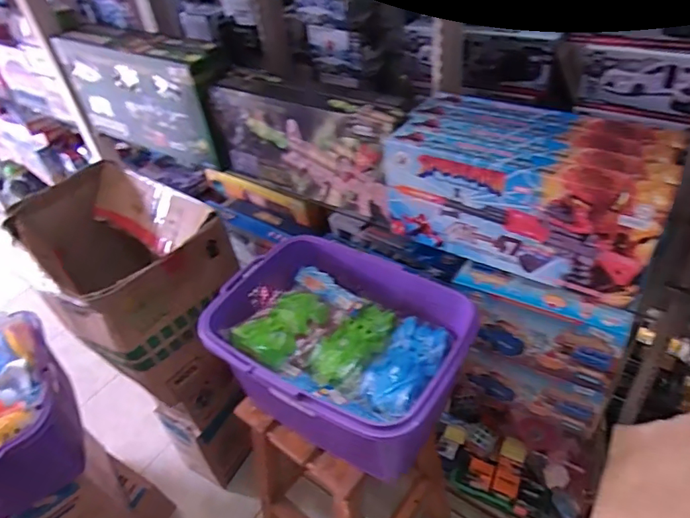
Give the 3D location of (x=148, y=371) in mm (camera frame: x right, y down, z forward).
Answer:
(-373, 213, 941)

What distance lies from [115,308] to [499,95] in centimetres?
84.4

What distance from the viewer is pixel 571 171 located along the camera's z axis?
671 millimetres

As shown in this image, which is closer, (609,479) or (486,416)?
(609,479)

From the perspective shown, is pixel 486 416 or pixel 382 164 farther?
pixel 486 416

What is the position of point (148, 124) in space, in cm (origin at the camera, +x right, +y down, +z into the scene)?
(-47.3, -32.3, 119.3)

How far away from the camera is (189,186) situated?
1.353 m

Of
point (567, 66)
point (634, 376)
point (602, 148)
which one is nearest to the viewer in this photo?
point (602, 148)

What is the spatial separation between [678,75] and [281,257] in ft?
2.449

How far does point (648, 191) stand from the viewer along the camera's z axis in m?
0.626

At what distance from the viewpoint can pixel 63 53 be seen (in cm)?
120.0

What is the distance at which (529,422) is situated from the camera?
1.204m

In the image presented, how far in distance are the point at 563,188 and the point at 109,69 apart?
999 mm

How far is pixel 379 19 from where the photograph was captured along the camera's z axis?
1.135 meters

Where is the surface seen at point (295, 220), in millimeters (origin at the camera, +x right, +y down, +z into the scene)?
(-120, -93, 1208)

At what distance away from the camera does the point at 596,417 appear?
2.787ft

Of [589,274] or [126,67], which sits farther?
[126,67]

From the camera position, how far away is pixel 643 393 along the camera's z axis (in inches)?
45.51

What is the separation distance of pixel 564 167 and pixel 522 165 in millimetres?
55

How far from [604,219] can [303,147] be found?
53.8 cm

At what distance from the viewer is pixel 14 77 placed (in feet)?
5.230

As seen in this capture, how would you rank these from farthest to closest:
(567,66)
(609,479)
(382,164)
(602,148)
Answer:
(567,66), (382,164), (602,148), (609,479)

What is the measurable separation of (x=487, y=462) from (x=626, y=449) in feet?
2.149
